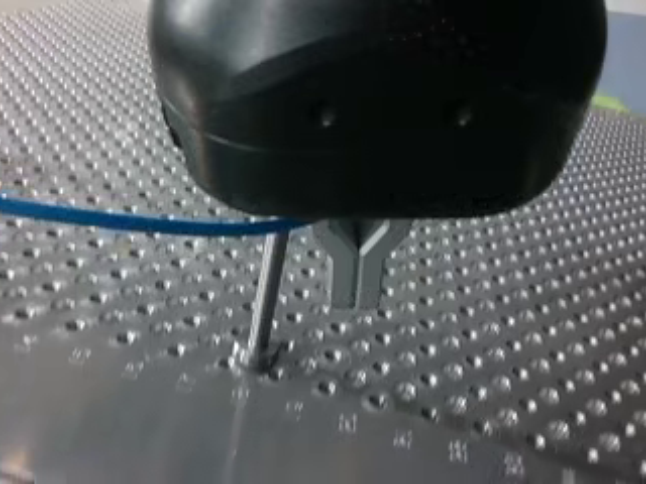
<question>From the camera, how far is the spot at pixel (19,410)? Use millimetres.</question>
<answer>I'd say 197 mm.</answer>
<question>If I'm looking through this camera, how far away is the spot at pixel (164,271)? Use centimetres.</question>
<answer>Its depth is about 28.2 cm.</answer>
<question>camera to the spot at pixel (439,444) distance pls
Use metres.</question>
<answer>Looks like 0.223 m.</answer>
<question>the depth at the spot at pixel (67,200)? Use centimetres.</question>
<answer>I'd estimate 31.9 cm.</answer>
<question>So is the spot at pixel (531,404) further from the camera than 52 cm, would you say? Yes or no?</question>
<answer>No.</answer>
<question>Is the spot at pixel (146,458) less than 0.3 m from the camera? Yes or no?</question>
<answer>Yes.</answer>
